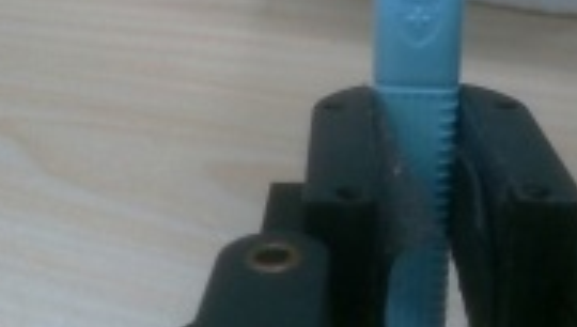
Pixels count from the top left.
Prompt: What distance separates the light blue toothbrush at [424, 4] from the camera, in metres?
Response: about 0.089 m

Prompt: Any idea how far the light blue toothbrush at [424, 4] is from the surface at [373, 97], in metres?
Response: about 0.015 m

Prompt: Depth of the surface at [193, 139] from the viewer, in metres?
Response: about 0.242 m

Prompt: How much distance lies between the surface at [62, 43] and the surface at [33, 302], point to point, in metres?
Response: about 0.108 m

